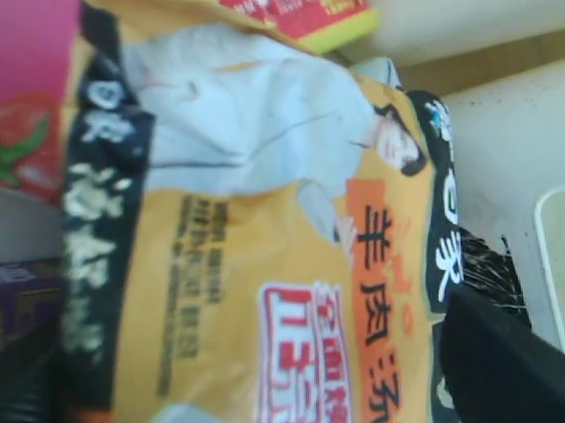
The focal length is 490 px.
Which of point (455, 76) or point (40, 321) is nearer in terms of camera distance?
point (40, 321)

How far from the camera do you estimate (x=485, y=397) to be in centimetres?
7.4

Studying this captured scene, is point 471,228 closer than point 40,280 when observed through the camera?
No

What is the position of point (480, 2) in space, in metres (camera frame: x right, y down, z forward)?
(0.074, -0.078, 0.182)

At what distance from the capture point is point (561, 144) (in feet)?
0.64

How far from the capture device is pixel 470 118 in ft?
0.75

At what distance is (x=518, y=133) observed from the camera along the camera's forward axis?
0.21 m

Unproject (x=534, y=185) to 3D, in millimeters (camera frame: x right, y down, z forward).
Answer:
(102, -10, 200)

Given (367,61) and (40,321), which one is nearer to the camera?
(40,321)

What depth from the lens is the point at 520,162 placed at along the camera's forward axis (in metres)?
0.20

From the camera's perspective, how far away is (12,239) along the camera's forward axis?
0.474ft

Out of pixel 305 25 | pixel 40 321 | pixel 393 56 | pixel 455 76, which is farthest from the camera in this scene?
pixel 455 76

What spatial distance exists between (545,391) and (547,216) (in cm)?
14.4

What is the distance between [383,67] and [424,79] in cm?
10.2

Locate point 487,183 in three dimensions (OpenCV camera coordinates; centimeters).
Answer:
(8.9, -1.2, 21.5)

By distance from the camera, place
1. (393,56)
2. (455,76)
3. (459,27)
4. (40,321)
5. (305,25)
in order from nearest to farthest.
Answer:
(40,321) < (305,25) < (459,27) < (393,56) < (455,76)

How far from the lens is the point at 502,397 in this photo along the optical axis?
77mm

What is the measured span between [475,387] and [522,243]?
0.480ft

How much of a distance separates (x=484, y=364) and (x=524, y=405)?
1.2 centimetres

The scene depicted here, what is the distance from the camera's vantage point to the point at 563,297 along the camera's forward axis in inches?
7.84

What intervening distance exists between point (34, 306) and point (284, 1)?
116mm

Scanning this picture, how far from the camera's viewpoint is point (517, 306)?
0.21 metres
